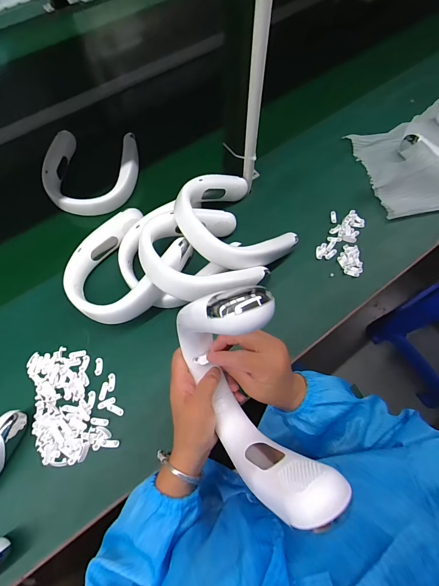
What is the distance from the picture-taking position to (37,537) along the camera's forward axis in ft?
1.435

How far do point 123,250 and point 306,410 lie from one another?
1.372ft

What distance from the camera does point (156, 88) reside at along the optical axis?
5.686 feet

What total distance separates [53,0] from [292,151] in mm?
996

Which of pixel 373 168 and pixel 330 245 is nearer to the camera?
pixel 330 245

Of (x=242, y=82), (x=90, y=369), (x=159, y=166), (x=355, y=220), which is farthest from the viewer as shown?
(x=159, y=166)

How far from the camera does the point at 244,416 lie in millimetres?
377

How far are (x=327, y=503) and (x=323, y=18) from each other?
1603 millimetres

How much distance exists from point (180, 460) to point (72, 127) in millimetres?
2072

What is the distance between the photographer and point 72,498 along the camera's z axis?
45.4 centimetres

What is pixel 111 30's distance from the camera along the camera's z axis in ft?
6.277

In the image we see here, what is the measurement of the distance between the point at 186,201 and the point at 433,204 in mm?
525

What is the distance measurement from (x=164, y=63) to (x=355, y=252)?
76.0 cm

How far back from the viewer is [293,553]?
10.55 inches

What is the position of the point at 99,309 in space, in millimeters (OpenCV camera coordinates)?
(-198, 27, 513)

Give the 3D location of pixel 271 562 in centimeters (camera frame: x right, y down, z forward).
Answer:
(4.2, 21.7, 25.0)

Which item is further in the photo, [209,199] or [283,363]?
[209,199]

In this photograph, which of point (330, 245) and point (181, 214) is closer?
point (181, 214)

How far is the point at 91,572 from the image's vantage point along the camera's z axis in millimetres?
338

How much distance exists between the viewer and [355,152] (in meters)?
0.733

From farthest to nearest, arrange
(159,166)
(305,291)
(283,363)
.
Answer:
(159,166)
(305,291)
(283,363)

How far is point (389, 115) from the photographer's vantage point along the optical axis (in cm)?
75.4

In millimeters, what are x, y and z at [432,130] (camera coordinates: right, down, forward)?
(504, -385, 736)
